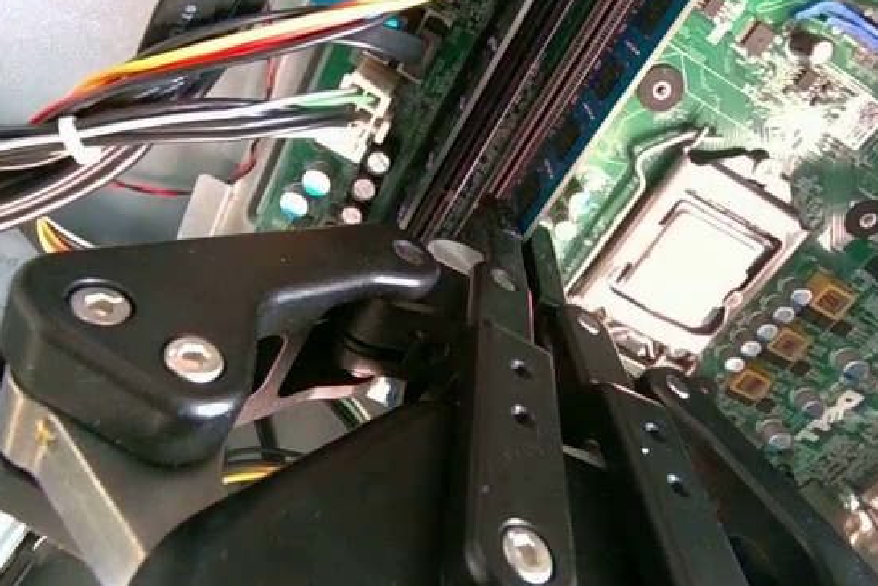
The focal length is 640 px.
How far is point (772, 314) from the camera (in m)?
0.193
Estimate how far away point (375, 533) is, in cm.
6.9
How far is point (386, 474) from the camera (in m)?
0.076
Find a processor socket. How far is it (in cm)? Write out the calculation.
Position in the image: (711, 235)
Endpoints: (628, 326), (756, 184)
Apparent span = √((756 − 628)² + (326 − 184)²) = 191 px
Physical span ≈ 5.5 cm
Depth = focal length × physical span ÷ apparent span = 640 × 5.5 ÷ 191 = 18.4 cm
